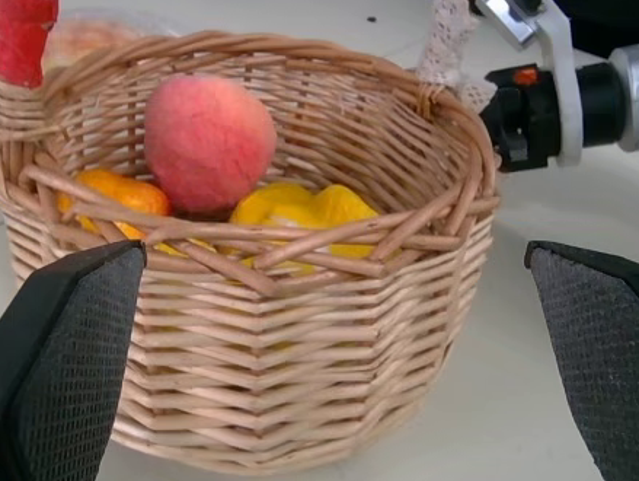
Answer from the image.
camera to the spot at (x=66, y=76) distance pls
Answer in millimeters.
249 millimeters or so.
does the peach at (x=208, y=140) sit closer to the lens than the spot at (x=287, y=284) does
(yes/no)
No
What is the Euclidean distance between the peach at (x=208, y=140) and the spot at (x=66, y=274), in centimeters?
About 19.6 centimeters.
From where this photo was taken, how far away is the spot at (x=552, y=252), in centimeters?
It's about 10.0 centimeters away.
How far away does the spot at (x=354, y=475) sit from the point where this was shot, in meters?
Its depth is about 0.218 meters.
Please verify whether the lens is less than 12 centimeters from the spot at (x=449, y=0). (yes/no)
No
